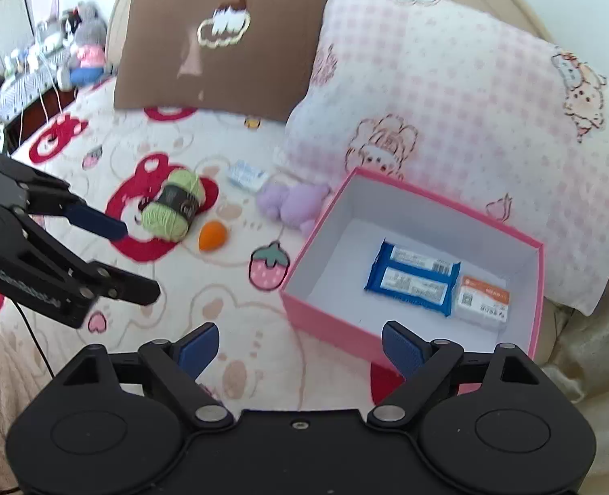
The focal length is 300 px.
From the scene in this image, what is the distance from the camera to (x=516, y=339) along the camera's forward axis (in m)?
0.287

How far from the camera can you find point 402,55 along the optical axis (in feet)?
1.191

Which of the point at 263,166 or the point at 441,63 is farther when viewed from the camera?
the point at 263,166

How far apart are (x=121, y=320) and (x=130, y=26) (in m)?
0.773

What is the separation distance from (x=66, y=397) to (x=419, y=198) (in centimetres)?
39.0

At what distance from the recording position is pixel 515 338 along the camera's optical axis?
289 mm

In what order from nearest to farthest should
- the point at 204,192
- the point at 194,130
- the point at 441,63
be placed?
the point at 441,63
the point at 204,192
the point at 194,130

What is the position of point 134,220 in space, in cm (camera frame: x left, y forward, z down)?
(30.9, 49.2, -5.2)

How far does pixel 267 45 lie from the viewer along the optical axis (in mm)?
455

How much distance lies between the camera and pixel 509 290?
14.40 inches

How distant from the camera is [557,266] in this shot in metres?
0.346

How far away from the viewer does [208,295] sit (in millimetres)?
408

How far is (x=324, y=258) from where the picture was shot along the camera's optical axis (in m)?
0.404

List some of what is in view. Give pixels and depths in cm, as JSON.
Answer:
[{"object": "purple plush", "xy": [294, 203], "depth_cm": 44.1}, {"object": "white-and-orange carton", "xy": [482, 304], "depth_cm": 34.2}, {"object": "pale blue carton", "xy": [248, 177], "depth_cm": 49.6}, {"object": "blue packet", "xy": [413, 282], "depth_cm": 37.9}, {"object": "open pink box", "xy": [326, 327], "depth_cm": 31.2}, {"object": "green yarn ball", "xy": [173, 209], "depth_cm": 42.0}]

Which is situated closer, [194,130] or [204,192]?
[204,192]

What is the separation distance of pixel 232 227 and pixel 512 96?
467 mm

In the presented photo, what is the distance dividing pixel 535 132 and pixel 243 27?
0.514 metres

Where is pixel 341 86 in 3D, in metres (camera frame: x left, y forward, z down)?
(-0.058, 0.425, -0.251)
